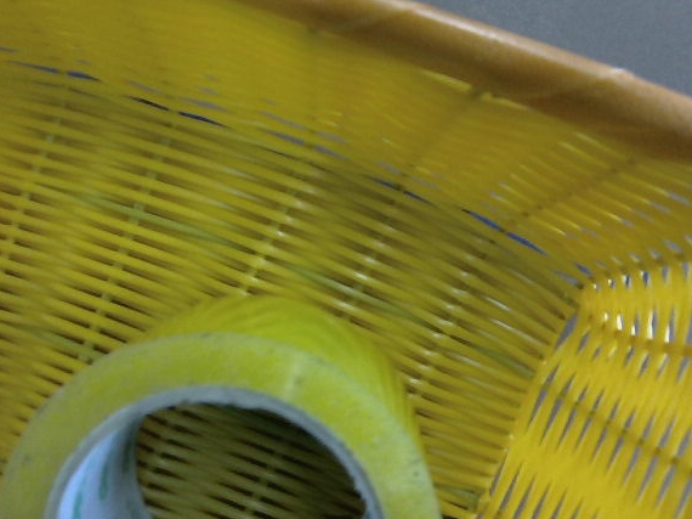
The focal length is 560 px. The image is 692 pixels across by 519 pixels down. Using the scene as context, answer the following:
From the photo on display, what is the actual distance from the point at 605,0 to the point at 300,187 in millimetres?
113

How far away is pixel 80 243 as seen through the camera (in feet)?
0.586

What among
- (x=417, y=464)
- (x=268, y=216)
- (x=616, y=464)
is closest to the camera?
(x=417, y=464)

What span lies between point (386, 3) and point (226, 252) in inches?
3.65

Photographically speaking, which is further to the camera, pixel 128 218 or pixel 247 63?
pixel 128 218

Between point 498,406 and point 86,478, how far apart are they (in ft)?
0.389

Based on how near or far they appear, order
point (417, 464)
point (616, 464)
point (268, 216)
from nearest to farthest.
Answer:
point (417, 464) → point (616, 464) → point (268, 216)

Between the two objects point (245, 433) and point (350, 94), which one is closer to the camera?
point (350, 94)

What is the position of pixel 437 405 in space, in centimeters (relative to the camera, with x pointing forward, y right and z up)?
(17.7, 2.9, -4.6)

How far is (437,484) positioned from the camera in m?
0.180

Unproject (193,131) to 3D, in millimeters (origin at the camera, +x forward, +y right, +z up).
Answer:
(174, -47, 40)

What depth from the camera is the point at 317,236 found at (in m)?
0.175

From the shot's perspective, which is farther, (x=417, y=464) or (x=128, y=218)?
(x=128, y=218)

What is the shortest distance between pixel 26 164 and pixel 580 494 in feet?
0.633

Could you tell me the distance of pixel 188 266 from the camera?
0.177 m

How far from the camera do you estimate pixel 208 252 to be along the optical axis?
177mm

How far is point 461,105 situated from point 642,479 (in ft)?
0.340

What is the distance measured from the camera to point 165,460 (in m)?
0.181

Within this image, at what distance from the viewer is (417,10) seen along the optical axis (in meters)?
0.113

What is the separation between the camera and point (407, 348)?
176 mm

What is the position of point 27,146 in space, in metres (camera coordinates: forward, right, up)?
(0.178, -0.101, 0.036)

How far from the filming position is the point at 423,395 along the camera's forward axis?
178 mm

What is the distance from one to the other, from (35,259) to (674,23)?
217mm
